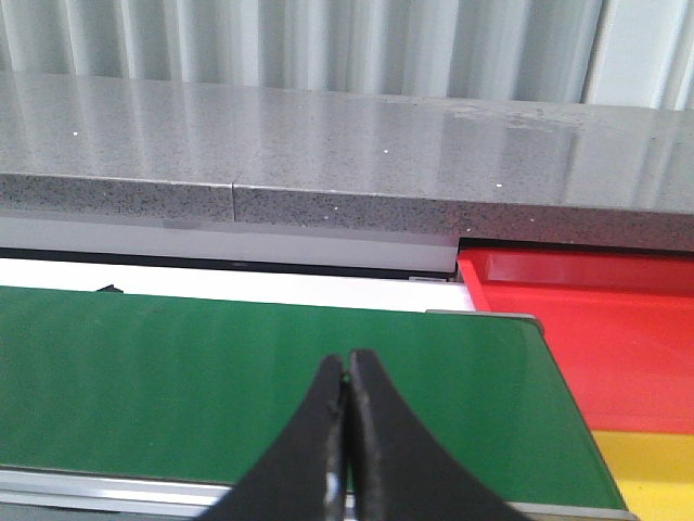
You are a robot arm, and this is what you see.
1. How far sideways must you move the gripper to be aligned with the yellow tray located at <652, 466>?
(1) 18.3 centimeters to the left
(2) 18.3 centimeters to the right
2
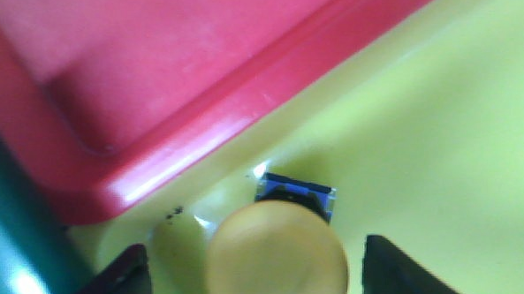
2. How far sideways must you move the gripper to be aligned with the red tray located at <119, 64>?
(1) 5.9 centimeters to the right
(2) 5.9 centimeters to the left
2
